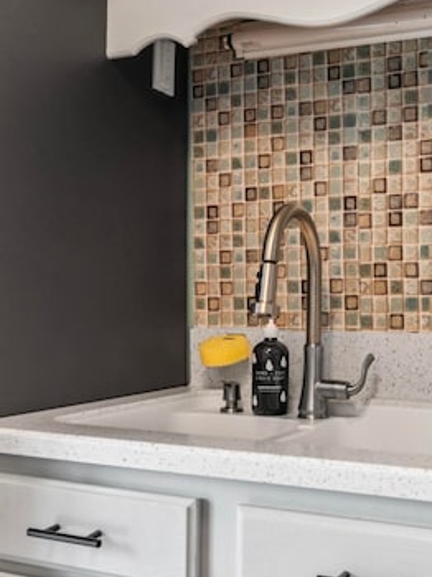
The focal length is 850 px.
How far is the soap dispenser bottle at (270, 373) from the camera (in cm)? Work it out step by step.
Opposite edges: (270, 319), (270, 416)
True size ≈ 18.6 cm
Apparent size = 416 - 319 = 97 px
Distance = focal length × true size / apparent size = 850 × 18.6 / 97 = 163.0 cm
